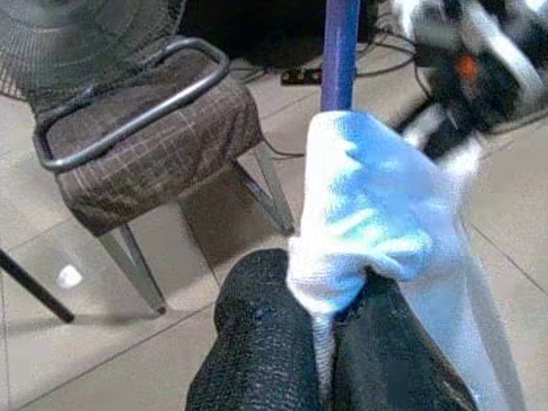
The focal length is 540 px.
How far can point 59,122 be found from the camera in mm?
1112

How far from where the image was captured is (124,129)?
3.295 feet

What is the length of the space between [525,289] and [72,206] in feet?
2.868

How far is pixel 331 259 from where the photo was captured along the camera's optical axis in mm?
70

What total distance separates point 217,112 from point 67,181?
1.004ft

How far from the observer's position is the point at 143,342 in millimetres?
1167

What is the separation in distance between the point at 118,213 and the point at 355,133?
0.967m

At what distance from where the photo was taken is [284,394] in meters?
0.059

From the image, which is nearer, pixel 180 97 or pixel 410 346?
pixel 410 346

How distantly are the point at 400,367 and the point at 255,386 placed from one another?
0.017m

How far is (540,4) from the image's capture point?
321 millimetres

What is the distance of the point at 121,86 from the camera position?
1152mm

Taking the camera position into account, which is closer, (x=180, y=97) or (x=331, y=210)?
(x=331, y=210)

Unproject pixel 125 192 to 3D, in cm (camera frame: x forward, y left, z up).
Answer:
(98.8, 27.8, 2.3)

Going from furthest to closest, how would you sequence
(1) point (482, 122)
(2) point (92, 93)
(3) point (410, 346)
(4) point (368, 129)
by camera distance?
(2) point (92, 93) > (1) point (482, 122) > (4) point (368, 129) > (3) point (410, 346)

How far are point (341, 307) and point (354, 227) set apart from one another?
0.036 feet

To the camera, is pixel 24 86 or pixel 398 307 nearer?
pixel 398 307

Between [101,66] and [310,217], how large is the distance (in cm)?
100.4

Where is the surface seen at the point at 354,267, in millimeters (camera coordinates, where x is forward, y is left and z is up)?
(71, -11, -8)

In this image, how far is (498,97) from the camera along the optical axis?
0.320 m

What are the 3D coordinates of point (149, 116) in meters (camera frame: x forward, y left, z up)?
(1.016, 0.238, 0.168)

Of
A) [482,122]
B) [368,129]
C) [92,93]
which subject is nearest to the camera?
[368,129]

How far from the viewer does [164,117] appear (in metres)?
1.022
